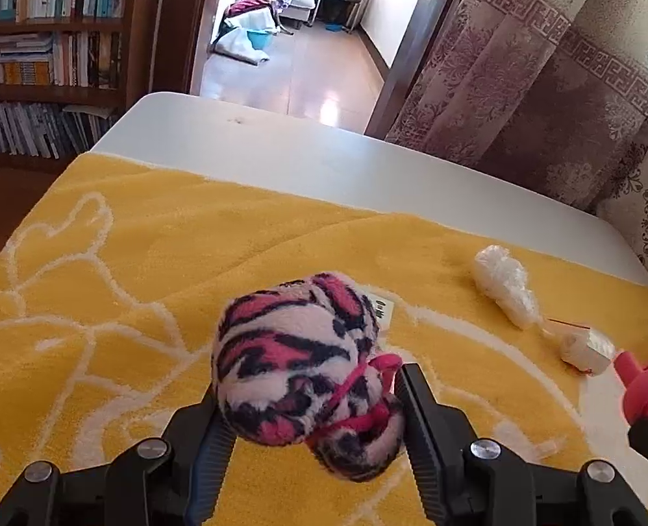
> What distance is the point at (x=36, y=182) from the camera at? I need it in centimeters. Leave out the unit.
116.7
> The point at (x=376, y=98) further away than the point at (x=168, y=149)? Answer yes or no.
yes
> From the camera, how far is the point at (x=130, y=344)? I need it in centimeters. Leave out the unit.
19.1
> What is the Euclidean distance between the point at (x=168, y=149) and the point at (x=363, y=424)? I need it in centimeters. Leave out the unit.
33.2
